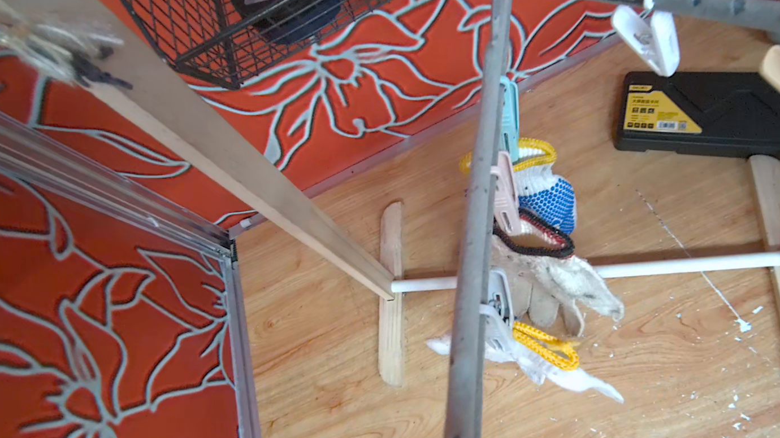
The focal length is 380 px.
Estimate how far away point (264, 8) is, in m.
0.249
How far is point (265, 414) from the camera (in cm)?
49.0
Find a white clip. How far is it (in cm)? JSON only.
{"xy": [658, 31], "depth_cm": 21.3}
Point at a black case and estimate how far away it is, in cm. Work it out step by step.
Position in the image: (748, 121)
Edges: (751, 73), (751, 155)
Apparent size = 155 - 73 = 82 px
Physical size ~ 9.0 cm
Distance from the camera = focal length * physical size / apparent size = 380 * 9.0 / 82 = 41.7 cm
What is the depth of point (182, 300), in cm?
53.0
